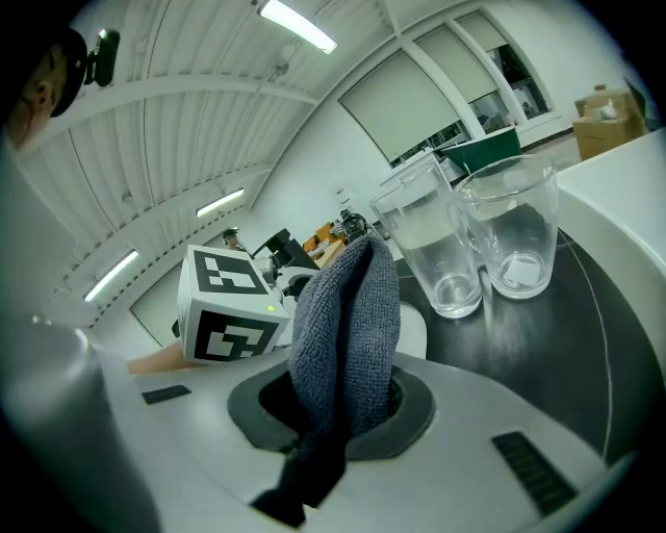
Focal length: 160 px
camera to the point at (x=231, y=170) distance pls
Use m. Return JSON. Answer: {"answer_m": 2.617}
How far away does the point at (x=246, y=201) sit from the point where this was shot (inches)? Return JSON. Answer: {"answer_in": 171.0}
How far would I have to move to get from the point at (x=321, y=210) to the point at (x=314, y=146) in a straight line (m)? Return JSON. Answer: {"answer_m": 1.498}
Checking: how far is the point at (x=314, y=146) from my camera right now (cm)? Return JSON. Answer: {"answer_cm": 289.5}
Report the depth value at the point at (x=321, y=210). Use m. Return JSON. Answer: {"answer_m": 3.780}
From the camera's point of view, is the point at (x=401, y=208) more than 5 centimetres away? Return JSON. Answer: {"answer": true}
